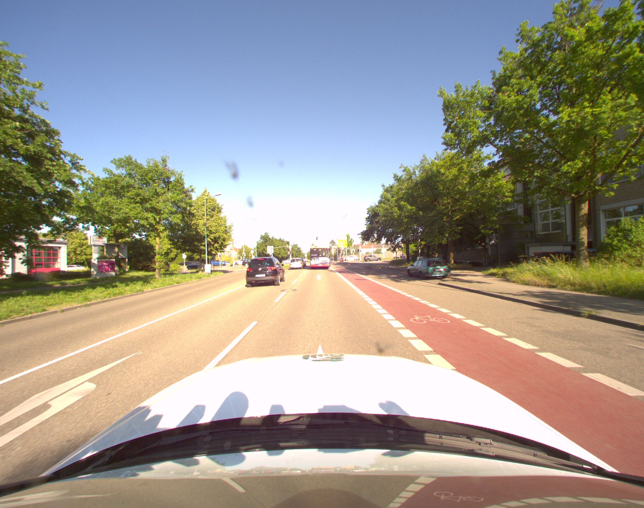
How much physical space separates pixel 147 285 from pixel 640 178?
31.3m

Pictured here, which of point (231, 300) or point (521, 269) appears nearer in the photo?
point (231, 300)

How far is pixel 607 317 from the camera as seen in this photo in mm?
5992

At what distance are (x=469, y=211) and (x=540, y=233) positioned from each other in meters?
6.52

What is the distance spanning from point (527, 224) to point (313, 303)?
22776 mm

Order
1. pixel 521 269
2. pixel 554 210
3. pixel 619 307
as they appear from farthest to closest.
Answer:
pixel 554 210, pixel 521 269, pixel 619 307

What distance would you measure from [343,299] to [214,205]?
80.6 feet

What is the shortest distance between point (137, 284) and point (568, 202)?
76.8ft

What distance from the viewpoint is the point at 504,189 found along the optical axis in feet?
69.8

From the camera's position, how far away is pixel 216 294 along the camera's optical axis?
1206 cm

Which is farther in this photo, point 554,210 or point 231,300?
point 554,210

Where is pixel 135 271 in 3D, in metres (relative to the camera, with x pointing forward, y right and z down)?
(31.77, -23.34, 2.16)

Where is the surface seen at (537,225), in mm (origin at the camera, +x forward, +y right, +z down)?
(23745, 19680, -2525)

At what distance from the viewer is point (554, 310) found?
23.7ft

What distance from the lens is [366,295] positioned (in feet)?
33.6

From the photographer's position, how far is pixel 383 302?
8.75 metres

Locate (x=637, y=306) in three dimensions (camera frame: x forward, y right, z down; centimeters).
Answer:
(681, 826, 136)

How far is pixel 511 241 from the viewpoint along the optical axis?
2382 centimetres

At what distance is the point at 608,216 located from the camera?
18.5 meters

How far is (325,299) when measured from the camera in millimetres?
9506

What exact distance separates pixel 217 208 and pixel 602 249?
31.1m

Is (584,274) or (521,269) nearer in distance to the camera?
(584,274)

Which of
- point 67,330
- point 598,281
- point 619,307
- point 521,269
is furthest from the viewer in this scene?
point 521,269
